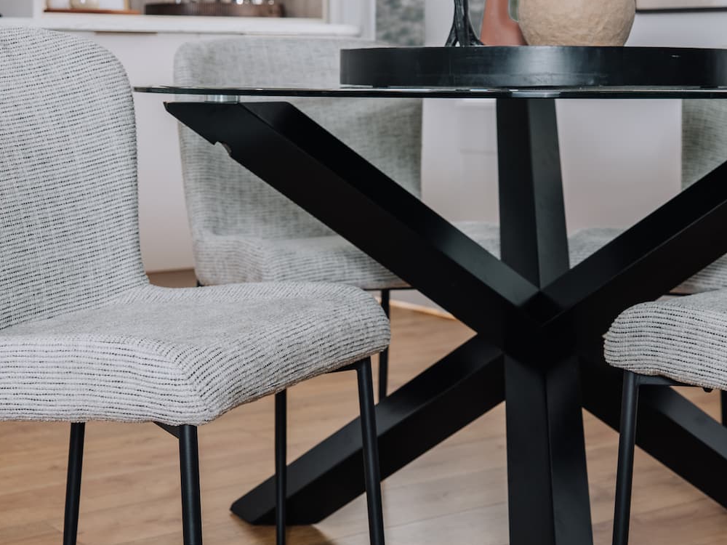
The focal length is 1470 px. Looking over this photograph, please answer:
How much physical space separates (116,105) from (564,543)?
2.76 feet

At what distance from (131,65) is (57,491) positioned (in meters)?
1.99

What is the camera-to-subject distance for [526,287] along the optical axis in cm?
197

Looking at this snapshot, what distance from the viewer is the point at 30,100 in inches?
76.4

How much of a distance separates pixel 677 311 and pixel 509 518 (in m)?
0.35

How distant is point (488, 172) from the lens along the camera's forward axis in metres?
4.56

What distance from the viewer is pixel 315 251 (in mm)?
2605

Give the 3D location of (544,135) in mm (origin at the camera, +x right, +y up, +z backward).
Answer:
(274, 208, -2225)

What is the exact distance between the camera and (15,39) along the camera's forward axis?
77.2 inches

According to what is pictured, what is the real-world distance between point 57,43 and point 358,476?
88cm

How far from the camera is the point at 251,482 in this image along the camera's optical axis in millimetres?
2824

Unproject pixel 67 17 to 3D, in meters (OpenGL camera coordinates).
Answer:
(-0.86, 0.74, -4.38)

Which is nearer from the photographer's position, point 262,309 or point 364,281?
point 262,309

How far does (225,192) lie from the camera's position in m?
2.76

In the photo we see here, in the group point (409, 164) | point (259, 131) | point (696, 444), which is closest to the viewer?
point (259, 131)

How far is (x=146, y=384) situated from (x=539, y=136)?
0.89 metres

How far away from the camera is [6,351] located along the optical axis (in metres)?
1.61

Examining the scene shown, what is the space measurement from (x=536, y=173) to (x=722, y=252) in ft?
1.58

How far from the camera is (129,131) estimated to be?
2048 mm

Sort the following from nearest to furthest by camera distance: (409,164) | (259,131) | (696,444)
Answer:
(259,131)
(696,444)
(409,164)

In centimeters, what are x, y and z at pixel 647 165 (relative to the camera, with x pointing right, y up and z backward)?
(79, 30, -407)

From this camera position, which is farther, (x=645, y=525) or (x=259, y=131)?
(x=645, y=525)

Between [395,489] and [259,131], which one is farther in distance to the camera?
[395,489]
